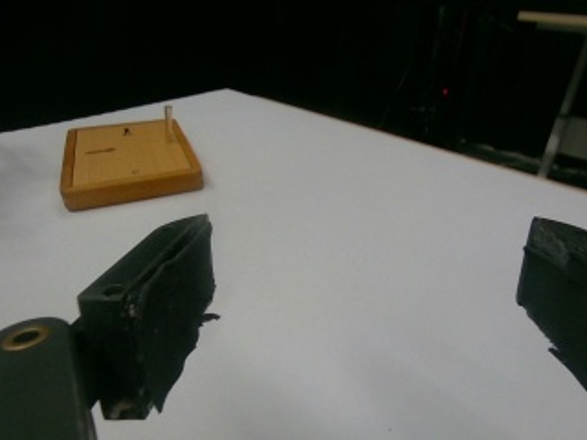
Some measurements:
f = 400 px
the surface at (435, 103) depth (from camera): 214.2cm
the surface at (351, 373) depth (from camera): 21.6cm
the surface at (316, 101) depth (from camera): 159.6cm
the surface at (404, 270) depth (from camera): 29.1cm
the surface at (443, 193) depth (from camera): 39.5cm
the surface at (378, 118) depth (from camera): 178.2cm
